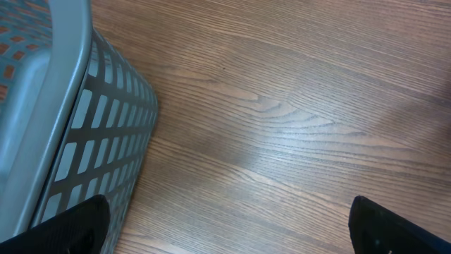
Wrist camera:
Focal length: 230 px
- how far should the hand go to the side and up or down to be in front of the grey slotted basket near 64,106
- 3.6 in left, 1.0 in up.
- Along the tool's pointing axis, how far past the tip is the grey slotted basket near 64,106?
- 2.0 in.
